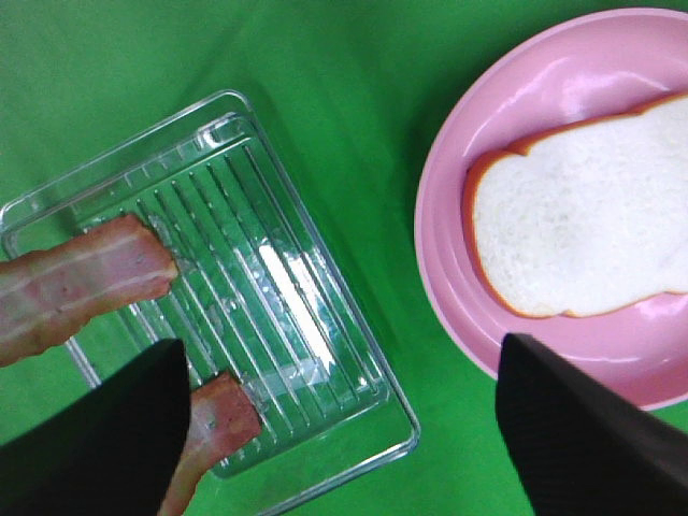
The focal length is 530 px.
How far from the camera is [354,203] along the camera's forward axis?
0.299 m

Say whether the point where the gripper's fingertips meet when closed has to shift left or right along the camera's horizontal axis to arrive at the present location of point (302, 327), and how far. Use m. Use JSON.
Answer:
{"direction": "left", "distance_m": 0.023}

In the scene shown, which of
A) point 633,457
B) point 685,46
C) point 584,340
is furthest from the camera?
point 584,340

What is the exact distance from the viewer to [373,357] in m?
0.311

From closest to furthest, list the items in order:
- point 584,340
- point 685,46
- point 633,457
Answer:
point 633,457
point 685,46
point 584,340

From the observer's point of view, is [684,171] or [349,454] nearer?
[684,171]

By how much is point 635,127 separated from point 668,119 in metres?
0.018

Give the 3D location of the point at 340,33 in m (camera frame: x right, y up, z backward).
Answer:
(-0.001, 0.108, -0.286)

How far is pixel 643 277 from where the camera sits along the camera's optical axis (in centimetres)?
27.8

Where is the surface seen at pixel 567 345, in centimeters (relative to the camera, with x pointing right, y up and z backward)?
(12.8, -6.3, -30.4)

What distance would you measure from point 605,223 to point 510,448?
193 millimetres

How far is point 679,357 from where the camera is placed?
299 mm

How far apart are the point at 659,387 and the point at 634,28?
0.622ft

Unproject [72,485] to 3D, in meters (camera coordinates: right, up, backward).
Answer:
(-0.035, -0.033, -0.070)

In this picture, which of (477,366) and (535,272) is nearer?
(535,272)

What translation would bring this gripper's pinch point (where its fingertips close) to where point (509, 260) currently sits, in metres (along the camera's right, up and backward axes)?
(0.087, 0.018, -0.157)

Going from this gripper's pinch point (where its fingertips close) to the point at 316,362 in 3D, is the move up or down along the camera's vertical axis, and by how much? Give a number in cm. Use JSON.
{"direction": "down", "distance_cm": 4.3}

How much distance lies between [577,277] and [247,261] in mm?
178

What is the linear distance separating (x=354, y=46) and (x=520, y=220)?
0.128m

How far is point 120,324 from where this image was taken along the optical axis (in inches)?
12.06

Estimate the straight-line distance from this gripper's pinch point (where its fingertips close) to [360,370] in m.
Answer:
0.197

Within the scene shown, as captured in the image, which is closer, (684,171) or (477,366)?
(684,171)

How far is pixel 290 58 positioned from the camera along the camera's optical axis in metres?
0.287

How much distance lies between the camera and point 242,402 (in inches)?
12.13

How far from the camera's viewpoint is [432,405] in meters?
0.316

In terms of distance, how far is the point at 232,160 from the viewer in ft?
0.962

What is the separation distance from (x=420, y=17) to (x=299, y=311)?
175mm
